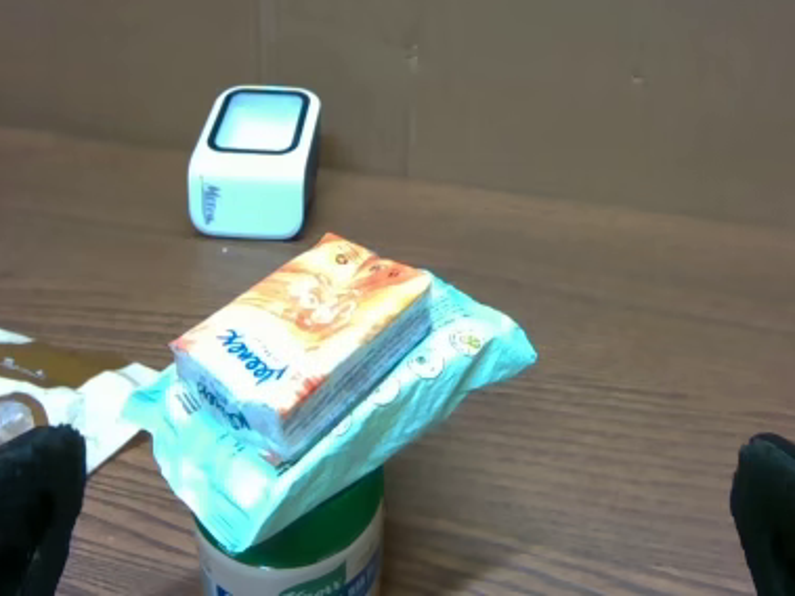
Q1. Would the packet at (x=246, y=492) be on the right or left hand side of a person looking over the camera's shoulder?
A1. left

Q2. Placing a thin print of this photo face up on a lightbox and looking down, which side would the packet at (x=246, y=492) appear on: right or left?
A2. left

